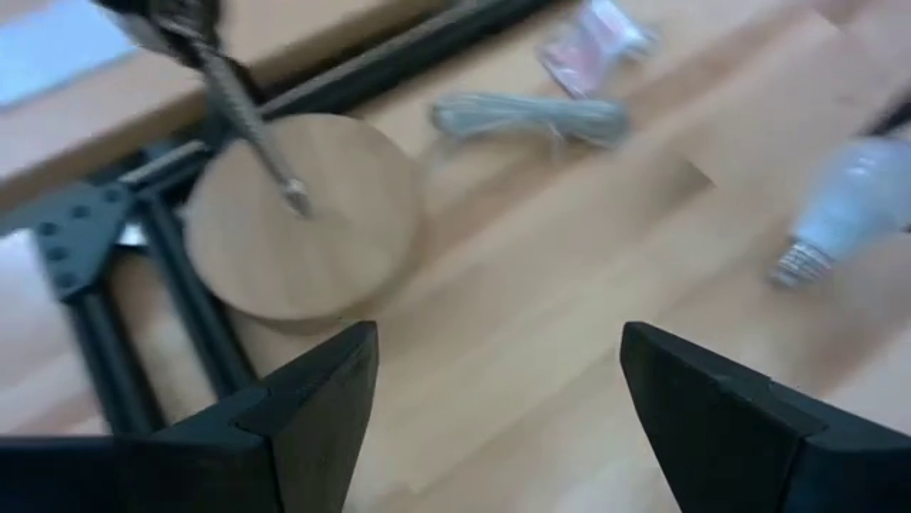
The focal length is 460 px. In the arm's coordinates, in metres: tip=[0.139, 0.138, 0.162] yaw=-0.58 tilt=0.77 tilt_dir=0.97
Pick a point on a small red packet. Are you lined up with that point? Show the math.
Small red packet: at (598, 40)
Where the gripper would land if it went straight down: (474, 415)
Gap right in the image ≈ 0.094 m
Gap up in the image ≈ 0.258 m
Image right, in the arm's axes = (cos(yaw), sin(yaw)) = (cos(-0.58), sin(-0.58)) = (0.836, -0.548)
Image up, in the arm's axes = (-sin(yaw), cos(yaw)) = (0.548, 0.836)
Move = gap right × image right + gap up × image up = 0.094 × (0.836, -0.548) + 0.258 × (0.548, 0.836) = (0.220, 0.164) m
Target = tip + move = (0.139, 0.138) + (0.220, 0.164) = (0.359, 0.302) m
Distance to move = √(0.220² + 0.164²) = 0.274 m
Lined up (within 0.02 m)? 0.274 ≥ 0.02, so no
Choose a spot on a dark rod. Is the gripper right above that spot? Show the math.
Dark rod: at (244, 99)
Where the gripper would land if it went straight down: (474, 415)
Gap right in the image ≈ -0.097 m
Gap up in the image ≈ 0.110 m
Image right, in the arm's axes = (cos(yaw), sin(yaw)) = (cos(-0.58), sin(-0.58)) = (0.836, -0.548)
Image up, in the arm's axes = (-sin(yaw), cos(yaw)) = (0.548, 0.836)
Move = gap right × image right + gap up × image up = -0.097 × (0.836, -0.548) + 0.110 × (0.548, 0.836) = (-0.021, 0.145) m
Target = tip + move = (0.139, 0.138) + (-0.021, 0.145) = (0.118, 0.283) m
Distance to move = √((-0.021)² + 0.145²) = 0.147 m
Lined up (within 0.02 m)? 0.147 ≥ 0.02, so no
